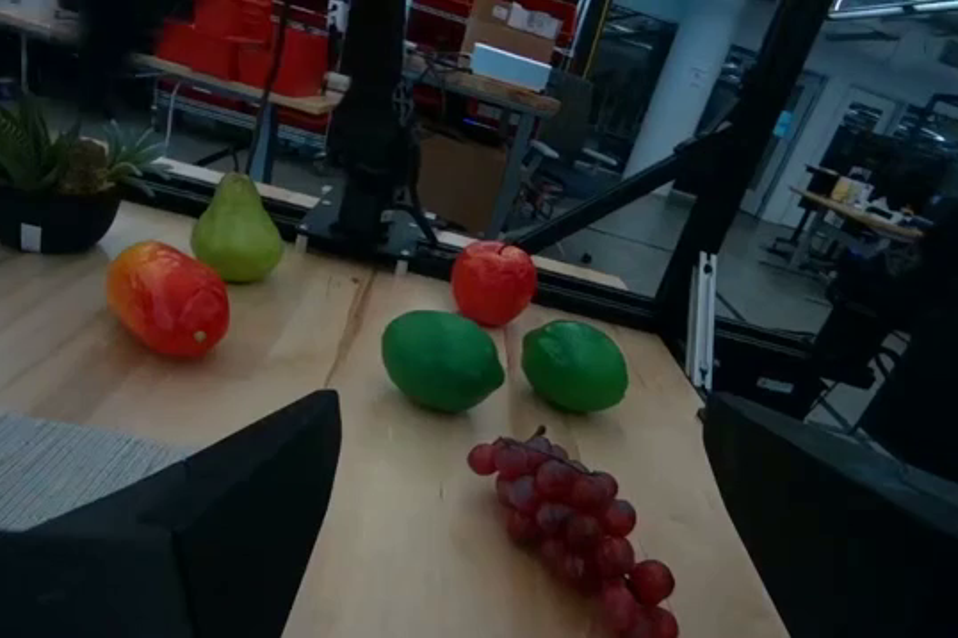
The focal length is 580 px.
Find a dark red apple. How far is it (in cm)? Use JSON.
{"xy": [495, 271], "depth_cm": 53.5}
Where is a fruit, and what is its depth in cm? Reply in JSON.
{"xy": [166, 293], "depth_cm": 36.4}
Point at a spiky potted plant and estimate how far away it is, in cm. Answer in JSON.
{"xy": [40, 180], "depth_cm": 41.8}
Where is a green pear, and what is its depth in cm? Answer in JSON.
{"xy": [237, 245], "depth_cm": 47.9}
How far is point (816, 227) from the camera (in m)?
4.89
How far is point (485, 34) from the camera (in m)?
2.36
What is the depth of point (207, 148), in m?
3.45
